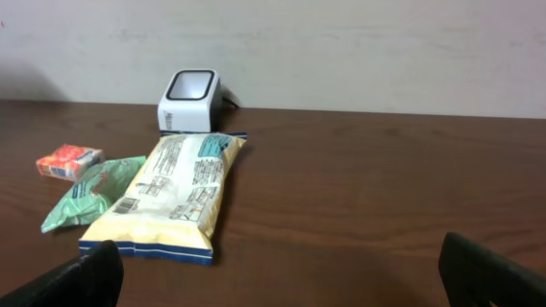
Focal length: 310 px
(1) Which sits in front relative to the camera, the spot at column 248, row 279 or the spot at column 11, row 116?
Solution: the spot at column 248, row 279
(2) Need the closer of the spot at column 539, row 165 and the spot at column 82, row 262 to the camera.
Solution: the spot at column 82, row 262
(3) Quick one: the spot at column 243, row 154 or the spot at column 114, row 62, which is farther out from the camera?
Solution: the spot at column 114, row 62
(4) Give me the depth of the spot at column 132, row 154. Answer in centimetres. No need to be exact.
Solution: approximately 49 centimetres
